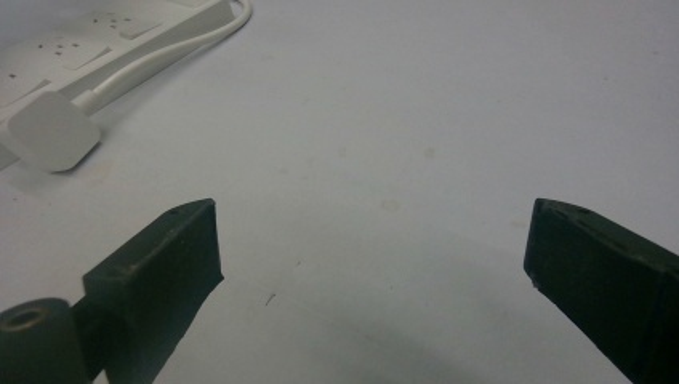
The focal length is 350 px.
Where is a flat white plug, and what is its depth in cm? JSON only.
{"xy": [50, 127], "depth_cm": 19.1}
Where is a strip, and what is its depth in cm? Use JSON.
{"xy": [72, 44], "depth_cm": 25.8}
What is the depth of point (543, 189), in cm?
16.7
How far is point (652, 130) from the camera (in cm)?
18.9
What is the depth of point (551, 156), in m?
0.182
